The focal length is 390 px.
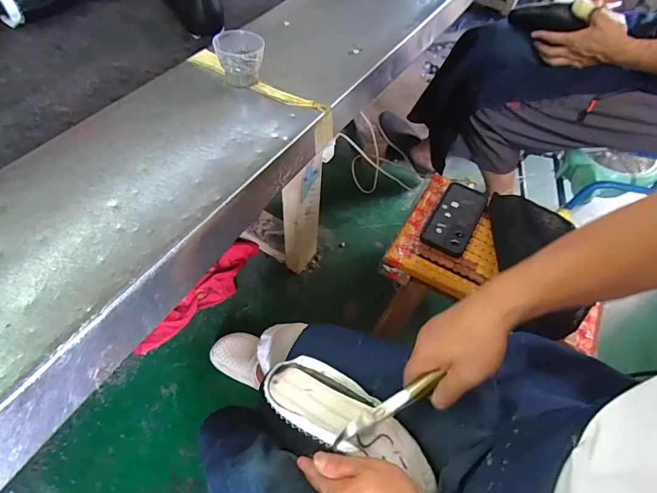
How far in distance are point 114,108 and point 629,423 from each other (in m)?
0.595

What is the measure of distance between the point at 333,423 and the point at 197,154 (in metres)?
0.339

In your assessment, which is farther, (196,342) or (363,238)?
(363,238)

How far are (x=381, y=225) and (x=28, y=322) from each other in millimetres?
1087

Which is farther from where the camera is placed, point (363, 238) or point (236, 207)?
point (363, 238)

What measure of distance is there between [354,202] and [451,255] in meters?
0.711

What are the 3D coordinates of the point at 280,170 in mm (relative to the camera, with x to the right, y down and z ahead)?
(-57, -90, 459)

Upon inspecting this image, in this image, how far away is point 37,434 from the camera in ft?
1.002

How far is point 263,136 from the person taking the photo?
470 mm

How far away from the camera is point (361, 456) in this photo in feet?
1.305

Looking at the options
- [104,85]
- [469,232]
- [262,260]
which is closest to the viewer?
[104,85]

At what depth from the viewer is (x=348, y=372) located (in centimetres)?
46.6

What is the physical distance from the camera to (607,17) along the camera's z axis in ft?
2.572

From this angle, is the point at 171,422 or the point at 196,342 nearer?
the point at 171,422

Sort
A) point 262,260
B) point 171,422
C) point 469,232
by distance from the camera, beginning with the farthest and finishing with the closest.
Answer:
1. point 262,260
2. point 171,422
3. point 469,232

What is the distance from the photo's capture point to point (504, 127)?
0.929 m

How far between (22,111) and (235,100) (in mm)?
287

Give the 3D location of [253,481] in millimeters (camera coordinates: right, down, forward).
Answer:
(-84, 263, 436)

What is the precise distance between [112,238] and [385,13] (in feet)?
1.995

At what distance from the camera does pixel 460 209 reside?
2.389 ft

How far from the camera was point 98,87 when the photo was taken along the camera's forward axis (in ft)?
1.843

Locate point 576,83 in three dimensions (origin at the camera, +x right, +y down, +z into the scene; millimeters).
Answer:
(528, -348, 830)

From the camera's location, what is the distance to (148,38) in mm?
645
